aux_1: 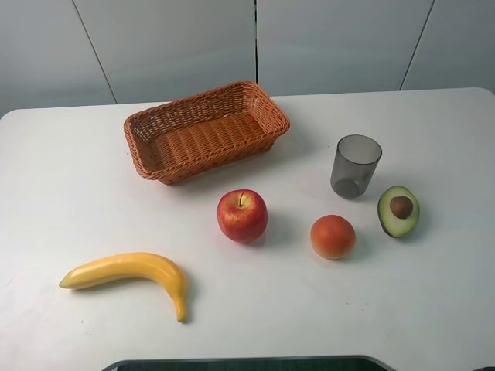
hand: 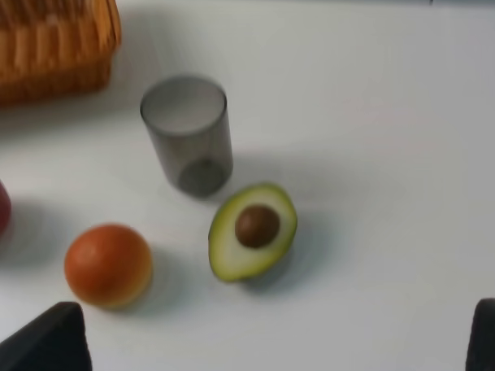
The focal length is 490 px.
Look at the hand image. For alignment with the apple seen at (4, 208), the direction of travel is left.
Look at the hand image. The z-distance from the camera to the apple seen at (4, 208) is 0.419 m.
